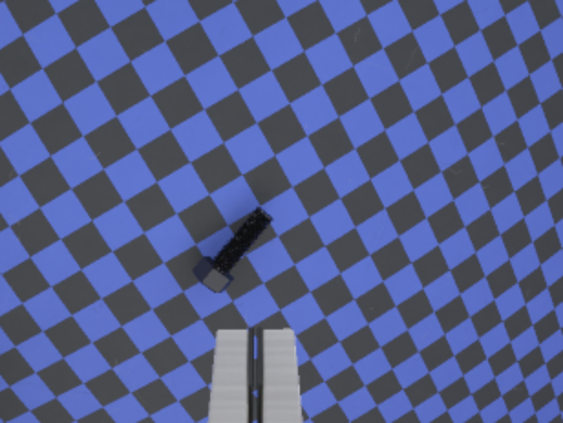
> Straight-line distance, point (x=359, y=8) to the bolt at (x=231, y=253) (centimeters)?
9.8
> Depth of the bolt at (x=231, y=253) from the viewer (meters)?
0.208
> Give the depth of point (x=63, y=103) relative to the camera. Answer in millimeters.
190
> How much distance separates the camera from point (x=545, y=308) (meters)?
0.263
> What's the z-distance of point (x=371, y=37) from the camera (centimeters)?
20.9
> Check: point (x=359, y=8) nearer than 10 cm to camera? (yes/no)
No.
